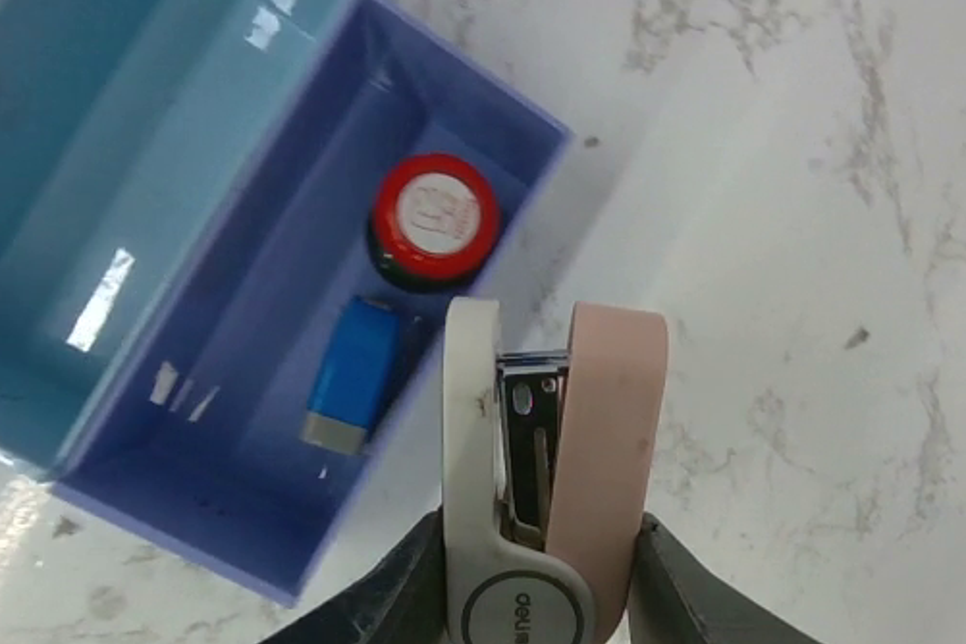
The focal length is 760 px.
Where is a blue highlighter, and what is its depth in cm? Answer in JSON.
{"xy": [353, 376], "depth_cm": 24.6}
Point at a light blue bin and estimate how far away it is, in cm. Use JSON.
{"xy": [118, 95], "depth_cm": 26.4}
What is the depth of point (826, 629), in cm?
33.8
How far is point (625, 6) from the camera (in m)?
0.30
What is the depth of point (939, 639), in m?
0.35
